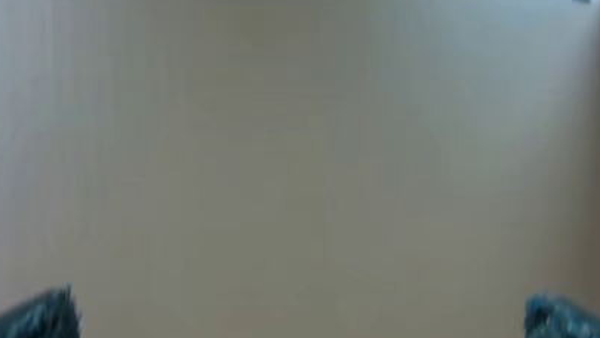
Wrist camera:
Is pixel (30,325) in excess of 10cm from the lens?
No.
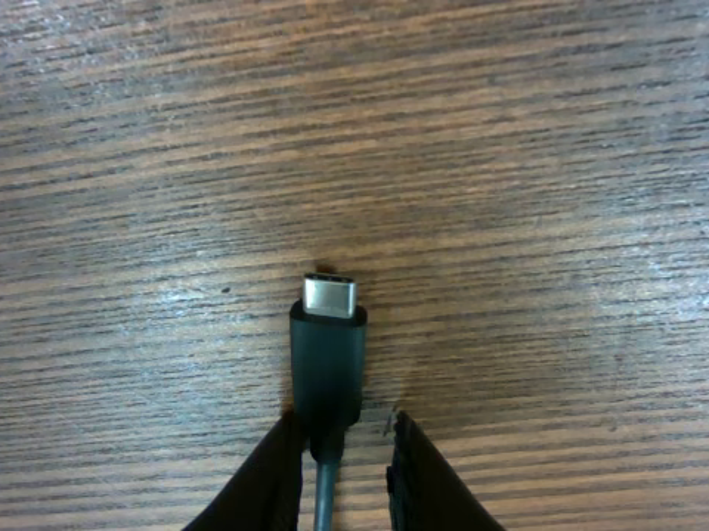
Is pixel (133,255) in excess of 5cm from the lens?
Yes.
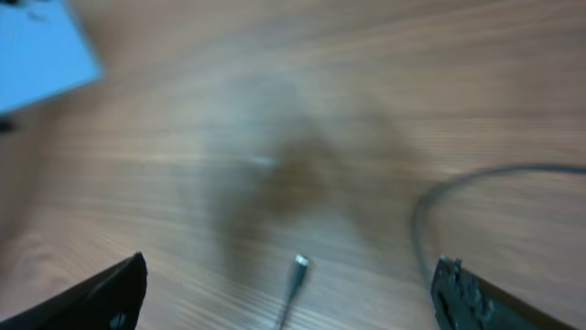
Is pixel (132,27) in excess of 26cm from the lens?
Yes.
